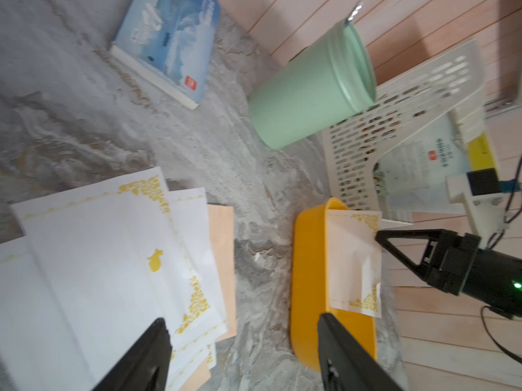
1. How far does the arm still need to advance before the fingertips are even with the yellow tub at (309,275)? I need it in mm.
about 161mm
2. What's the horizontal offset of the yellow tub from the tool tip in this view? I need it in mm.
89mm to the right
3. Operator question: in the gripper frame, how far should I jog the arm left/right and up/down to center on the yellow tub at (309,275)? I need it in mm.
89mm to the right, 134mm down
